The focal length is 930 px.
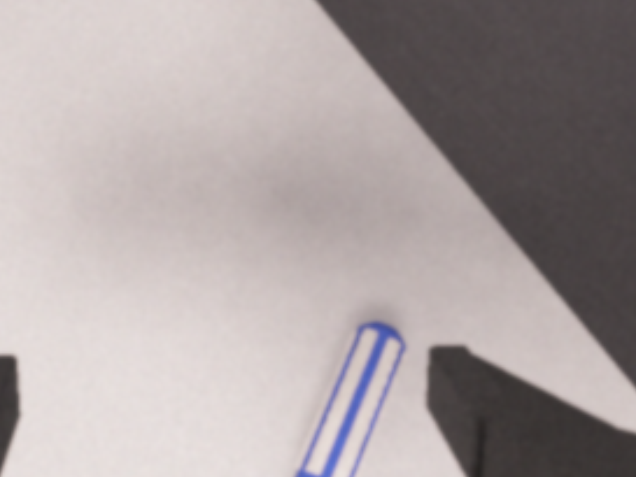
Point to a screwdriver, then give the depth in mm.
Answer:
(350,415), 268 mm

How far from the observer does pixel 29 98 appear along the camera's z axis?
1.118 ft

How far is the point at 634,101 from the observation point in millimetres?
334

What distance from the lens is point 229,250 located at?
310 mm

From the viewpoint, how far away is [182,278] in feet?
1.003
